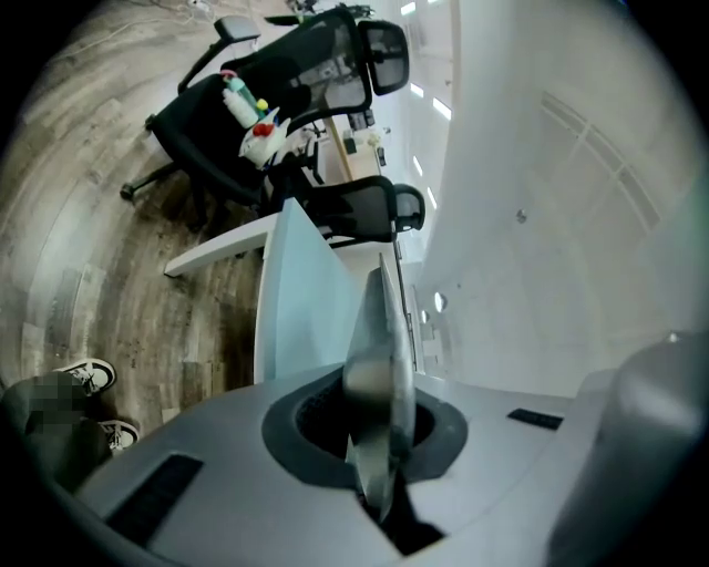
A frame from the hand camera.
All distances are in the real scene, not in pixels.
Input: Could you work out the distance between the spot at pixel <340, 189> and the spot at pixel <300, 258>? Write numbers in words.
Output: Twenty inches.
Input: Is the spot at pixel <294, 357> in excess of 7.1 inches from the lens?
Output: Yes.
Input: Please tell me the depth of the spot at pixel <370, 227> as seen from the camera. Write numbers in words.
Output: Thirty-nine inches.
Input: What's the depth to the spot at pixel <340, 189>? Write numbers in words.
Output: Twenty-seven inches.
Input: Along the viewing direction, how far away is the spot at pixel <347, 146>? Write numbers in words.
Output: Forty-three inches.
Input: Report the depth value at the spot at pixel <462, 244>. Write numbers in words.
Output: One hundred forty inches.
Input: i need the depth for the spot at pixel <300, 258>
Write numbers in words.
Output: Fourteen inches.
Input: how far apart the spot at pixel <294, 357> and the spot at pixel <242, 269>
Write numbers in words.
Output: Forty inches.
